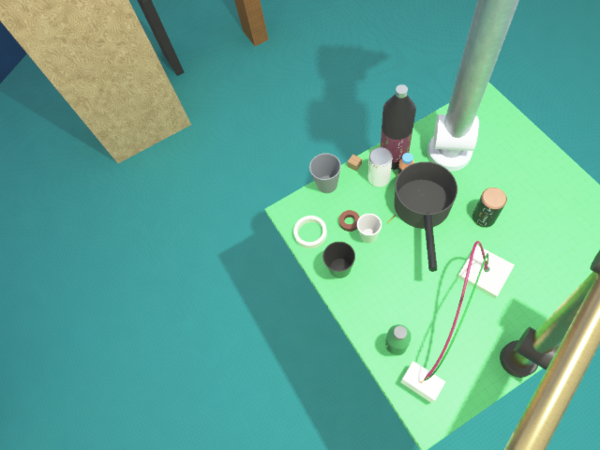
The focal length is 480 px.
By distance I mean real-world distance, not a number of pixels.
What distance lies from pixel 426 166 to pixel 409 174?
2.16 inches

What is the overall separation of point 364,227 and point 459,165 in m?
0.346

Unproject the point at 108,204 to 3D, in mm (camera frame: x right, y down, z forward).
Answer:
(-1029, -109, 2590)

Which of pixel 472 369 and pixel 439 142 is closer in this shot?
pixel 472 369

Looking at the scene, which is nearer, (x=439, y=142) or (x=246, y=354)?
(x=439, y=142)

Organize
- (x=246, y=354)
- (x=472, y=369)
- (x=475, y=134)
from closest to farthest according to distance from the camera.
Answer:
(x=472, y=369)
(x=475, y=134)
(x=246, y=354)

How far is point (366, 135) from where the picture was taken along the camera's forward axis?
102.42 inches

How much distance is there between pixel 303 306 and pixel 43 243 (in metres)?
1.421

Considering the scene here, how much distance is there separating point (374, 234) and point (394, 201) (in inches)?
6.28

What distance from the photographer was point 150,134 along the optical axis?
8.714 ft

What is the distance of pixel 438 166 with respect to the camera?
1359 millimetres

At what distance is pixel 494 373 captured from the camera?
1188 mm

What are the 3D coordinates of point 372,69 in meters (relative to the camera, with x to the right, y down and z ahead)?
(0.427, -0.908, 2.796)

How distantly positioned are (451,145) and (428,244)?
1.031 ft

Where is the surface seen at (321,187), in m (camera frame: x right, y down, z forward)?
(0.064, -0.111, 1.431)

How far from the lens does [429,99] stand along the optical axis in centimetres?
265.8

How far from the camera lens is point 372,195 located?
1.442 metres

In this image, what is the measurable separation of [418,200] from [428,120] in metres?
0.298

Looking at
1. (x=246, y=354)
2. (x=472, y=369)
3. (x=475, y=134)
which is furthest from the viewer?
(x=246, y=354)

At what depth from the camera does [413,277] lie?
51.89 inches

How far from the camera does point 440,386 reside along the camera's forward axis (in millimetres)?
1130

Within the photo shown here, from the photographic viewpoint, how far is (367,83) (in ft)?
9.040
